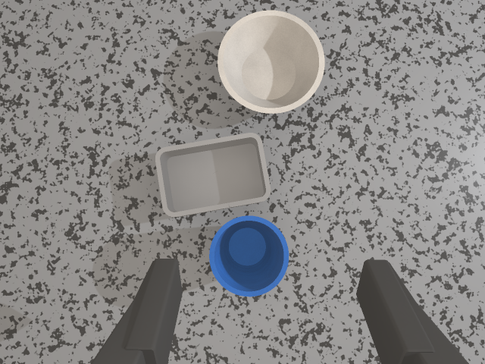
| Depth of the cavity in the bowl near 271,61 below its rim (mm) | 22 millimetres |
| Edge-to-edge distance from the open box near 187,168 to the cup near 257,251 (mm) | 10 millimetres |
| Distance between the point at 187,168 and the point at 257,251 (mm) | 87 millimetres |
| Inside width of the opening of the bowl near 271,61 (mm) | 73 millimetres |
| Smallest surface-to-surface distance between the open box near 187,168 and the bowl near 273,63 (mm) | 16 millimetres |
